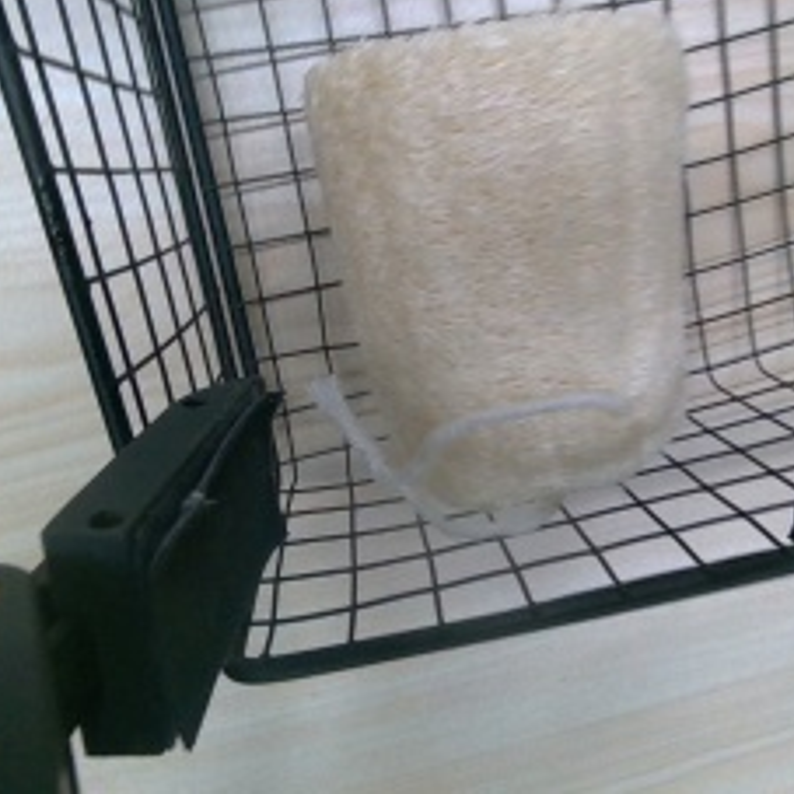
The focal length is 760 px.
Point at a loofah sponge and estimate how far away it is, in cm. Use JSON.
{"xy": [498, 127], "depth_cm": 11.0}
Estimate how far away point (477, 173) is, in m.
0.113
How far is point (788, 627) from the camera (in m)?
0.218
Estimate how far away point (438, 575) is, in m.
0.196
